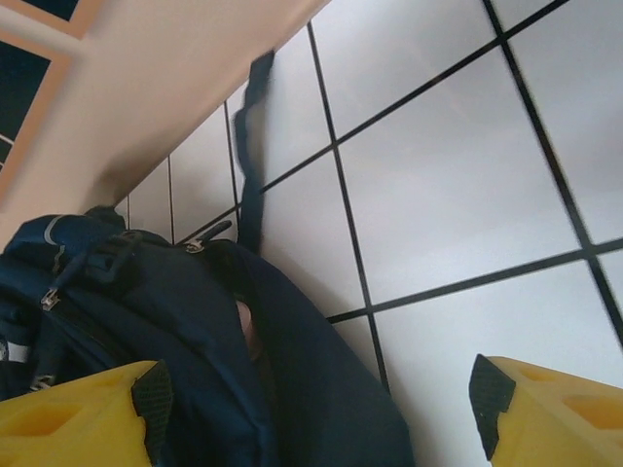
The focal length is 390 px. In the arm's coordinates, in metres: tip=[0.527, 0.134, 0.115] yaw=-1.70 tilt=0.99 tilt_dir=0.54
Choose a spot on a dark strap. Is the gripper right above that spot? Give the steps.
Dark strap: at (249, 117)
Spot straight below the gripper: (478, 358)
Gap right in the image ~ -0.147 m
Gap up in the image ~ 0.174 m
Image right, in the arm's axes = (cos(yaw), sin(yaw)) = (cos(-1.70), sin(-1.70)) = (-0.129, -0.992)
Image up, in the arm's axes = (-sin(yaw), cos(yaw)) = (0.992, -0.129)
Move = gap right * image right + gap up * image up = -0.147 * (-0.129, -0.992) + 0.174 * (0.992, -0.129) = (0.192, 0.123) m
New position = tip + move = (0.527, 0.134) + (0.192, 0.123) = (0.719, 0.257) m
Distance to move = sqrt(0.192**2 + 0.123**2) = 0.228 m
Lined up (within 0.02 m)? 0.228 >= 0.02, so no
